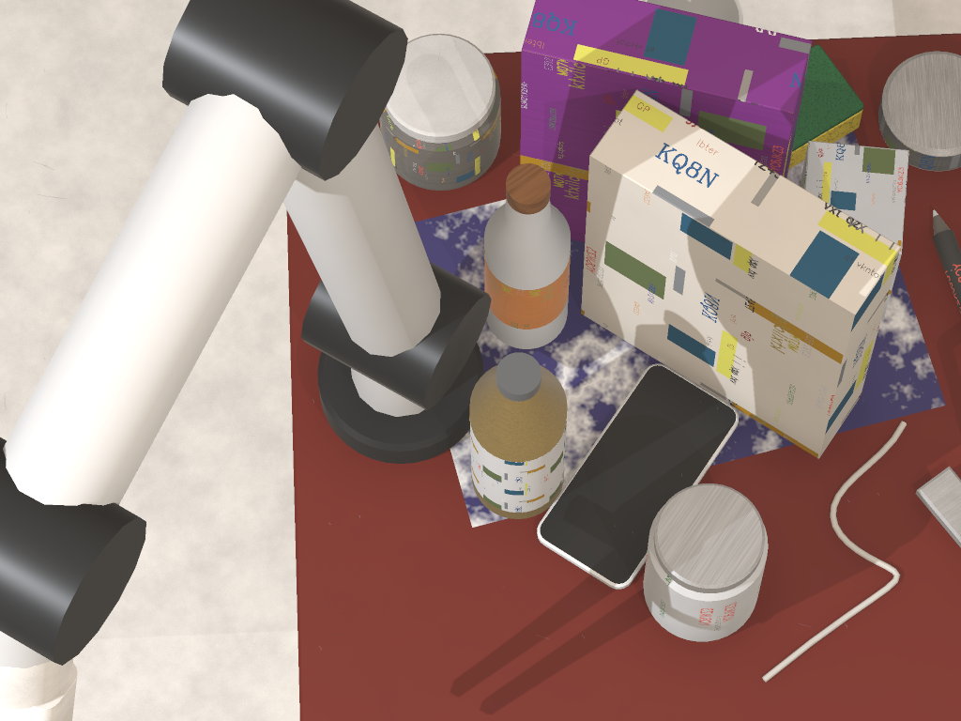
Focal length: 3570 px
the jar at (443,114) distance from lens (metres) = 2.55
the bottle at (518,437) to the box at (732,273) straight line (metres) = 0.18
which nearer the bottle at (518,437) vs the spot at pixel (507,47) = bottle at (518,437)
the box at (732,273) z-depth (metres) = 2.36
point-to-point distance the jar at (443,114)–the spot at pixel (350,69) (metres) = 0.70
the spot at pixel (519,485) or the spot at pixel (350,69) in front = spot at pixel (350,69)
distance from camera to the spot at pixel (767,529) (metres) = 2.54
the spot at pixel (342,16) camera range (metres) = 1.87
